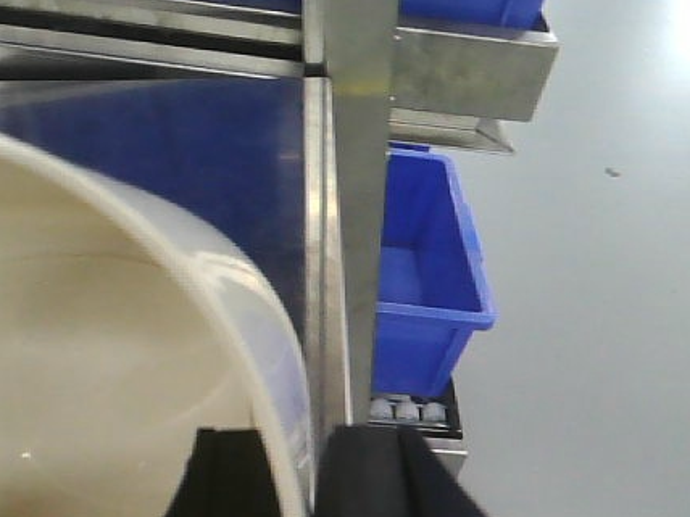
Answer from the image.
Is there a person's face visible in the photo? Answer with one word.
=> No
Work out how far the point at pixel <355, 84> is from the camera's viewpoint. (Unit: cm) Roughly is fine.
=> 56 cm
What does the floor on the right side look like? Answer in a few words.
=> Smooth, plain grey floor
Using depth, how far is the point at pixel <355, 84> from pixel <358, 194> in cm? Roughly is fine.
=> 10 cm
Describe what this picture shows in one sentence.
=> A large white round container is close to the camera on the left, with dark gripper fingers at the bottom, beside a metal frame with a dark blue panel, and an open blue plastic bin sits beyond it.
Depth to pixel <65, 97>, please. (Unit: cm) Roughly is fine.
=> 54 cm
